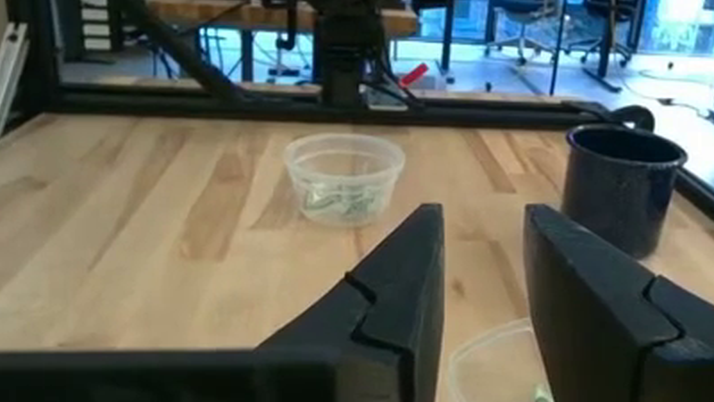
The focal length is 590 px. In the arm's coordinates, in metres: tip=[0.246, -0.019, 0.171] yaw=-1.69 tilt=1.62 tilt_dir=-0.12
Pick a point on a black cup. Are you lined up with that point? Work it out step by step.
Black cup: pixel (623, 186)
Spot straight below the gripper: below the image
Offset right in the image ≈ 0.140 m
Offset up in the image ≈ 0.330 m
Image right, in the arm's axes = (cos(yaw), sin(yaw)) = (cos(-1.69), sin(-1.69)) = (-0.119, -0.993)
Image up, in the arm's axes = (-sin(yaw), cos(yaw)) = (0.993, -0.119)
Move = offset right × image right + offset up × image up = 0.140 × (-0.119, -0.993) + 0.330 × (0.993, -0.119) = (0.311, -0.178) m
Goal = tip + move = (0.246, -0.019) + (0.311, -0.178) = (0.557, -0.197) m
Length of the move = √(0.311² + (-0.178)²) = 0.358 m
Lined up (within 0.02 m)? 0.358 ≥ 0.02, so no
